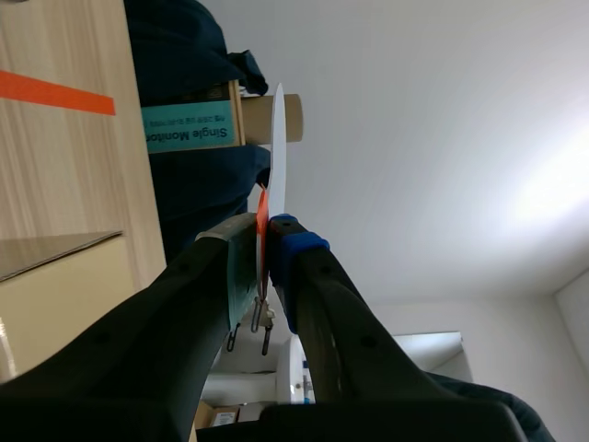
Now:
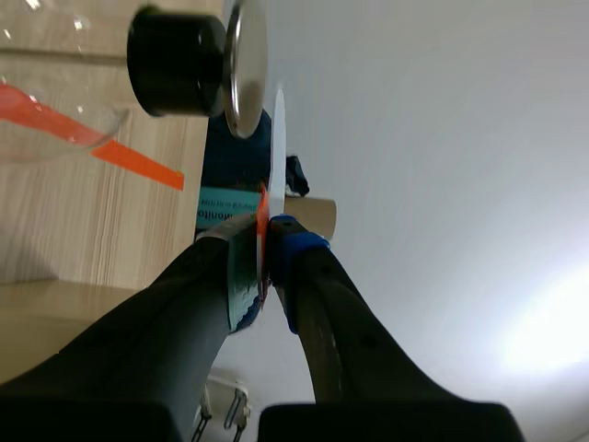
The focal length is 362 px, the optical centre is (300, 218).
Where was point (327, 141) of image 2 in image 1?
[287, 29]
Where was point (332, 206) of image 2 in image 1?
[296, 101]
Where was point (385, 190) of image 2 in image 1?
[360, 74]
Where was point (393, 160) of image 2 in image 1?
[364, 37]
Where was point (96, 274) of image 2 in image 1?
[23, 225]
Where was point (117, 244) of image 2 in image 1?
[41, 188]
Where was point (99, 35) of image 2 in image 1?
out of view
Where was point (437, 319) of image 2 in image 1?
[434, 199]
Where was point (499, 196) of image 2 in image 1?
[485, 57]
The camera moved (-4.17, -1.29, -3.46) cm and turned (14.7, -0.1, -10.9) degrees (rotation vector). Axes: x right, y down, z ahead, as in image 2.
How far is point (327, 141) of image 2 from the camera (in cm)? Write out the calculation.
Match in image 1: (287, 29)
Lens distortion: small
With the camera's turn undone = (287, 29) rotated by (-14.7, 0.1, 10.9) degrees = (313, 136)
Parallax in x = 313 - 327 = -14 px
Pixels from centre = 313 - 300 = 13 px
Depth = (focal length * move right - pixels from centre * move ahead) / parallax = (362 * (-4.17) - 13 * (-3.46)) / (-14) = (-1509.54 - (-44.98)) / (-14) = -1464.56 / (-14) = 104.6 cm
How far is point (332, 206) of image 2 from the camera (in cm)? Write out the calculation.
Match in image 1: (296, 101)
Lens distortion: small
With the camera's turn undone = (296, 101) rotated by (-14.7, 0.1, 10.9) degrees = (309, 198)
Parallax in x = 309 - 332 = -23 px
Pixels from centre = 309 - 300 = 9 px
Depth = (focal length * move right - pixels from centre * move ahead) / parallax = (362 * (-4.17) - 9 * (-3.46)) / (-23) = (-1509.54 - (-31.14)) / (-23) = -1478.4 / (-23) = 64.3 cm
